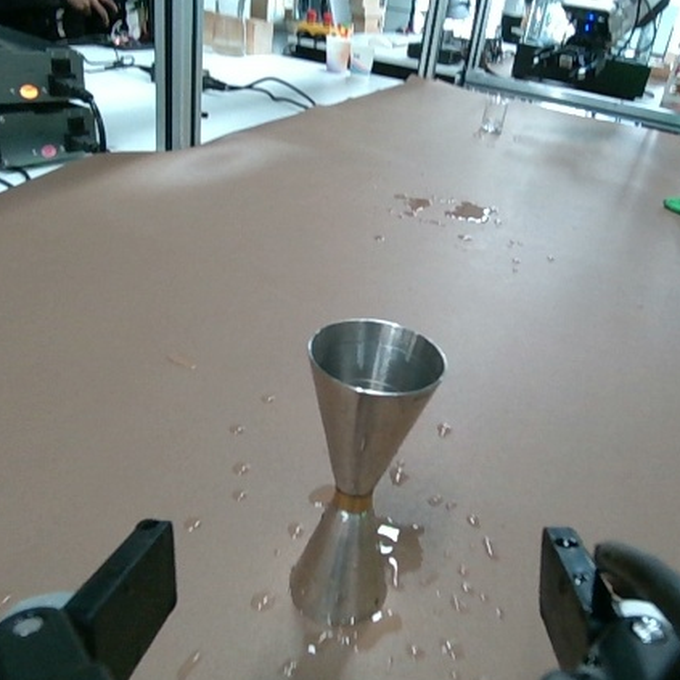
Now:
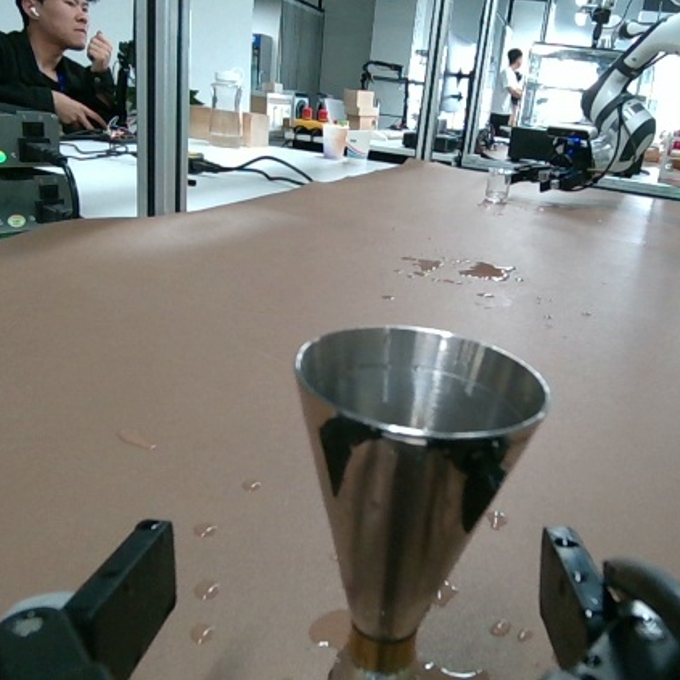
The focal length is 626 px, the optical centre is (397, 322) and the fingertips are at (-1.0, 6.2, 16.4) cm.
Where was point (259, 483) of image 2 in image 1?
[273, 397]
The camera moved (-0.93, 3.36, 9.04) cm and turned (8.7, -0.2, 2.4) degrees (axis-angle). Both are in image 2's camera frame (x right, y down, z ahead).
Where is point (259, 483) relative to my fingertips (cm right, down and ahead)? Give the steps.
Match in image 1: (273, 397)
Lens distortion: small
Corrected for the turn = (273, 397) rotated by (-8.7, 0.2, -2.4) degrees = (277, 501)
Parallax in x = 277 - 259 = 18 px
Pixels from centre = 277 - 397 = -120 px
Depth = (focal length × move right - pixels from centre × move ahead) / parallax = (626 × (-0.93) - (-120) × 9.04) / 18 = (-582.18 - (-1084.8)) / 18 = 502.62 / 18 = 27.9 cm
Right of the camera = (x - centre x) × depth / focal length = (259 - 397) × 27.9 / 626 = -6.2 cm
Down from the camera = (y - centre y) × depth / focal length = (483 - 322) × 27.9 / 626 = 7.2 cm
From the fingertips = (right, down, depth) - fingertips = (-6.2, 7.2, 27.9) - (-1.0, 6.2, 16.4) = (-5.2, 1.0, 11.5) cm
Is that point where the fingertips would close? no
